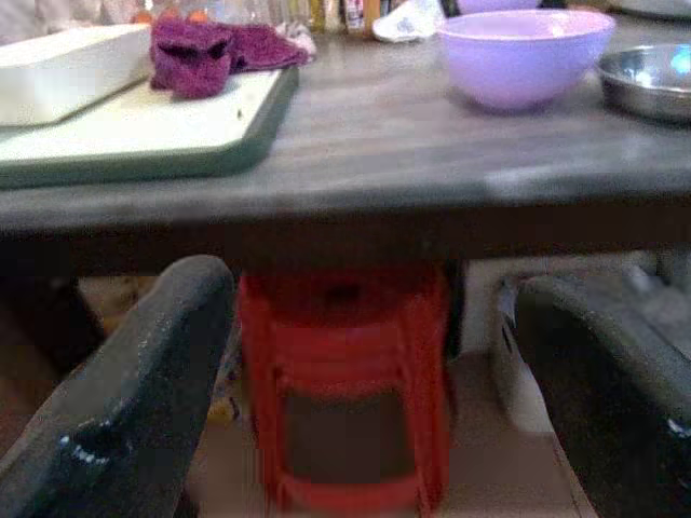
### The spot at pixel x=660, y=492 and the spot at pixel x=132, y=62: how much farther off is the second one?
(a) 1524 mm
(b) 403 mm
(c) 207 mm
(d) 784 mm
b

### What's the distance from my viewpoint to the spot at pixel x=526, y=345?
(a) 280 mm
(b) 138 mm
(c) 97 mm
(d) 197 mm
c

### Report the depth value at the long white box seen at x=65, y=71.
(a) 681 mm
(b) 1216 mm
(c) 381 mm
c

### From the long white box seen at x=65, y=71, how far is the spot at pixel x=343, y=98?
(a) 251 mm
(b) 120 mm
a

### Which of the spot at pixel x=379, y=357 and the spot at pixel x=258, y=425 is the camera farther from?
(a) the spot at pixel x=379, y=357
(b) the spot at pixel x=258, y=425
b

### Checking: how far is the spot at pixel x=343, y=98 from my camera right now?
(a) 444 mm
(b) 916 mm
a

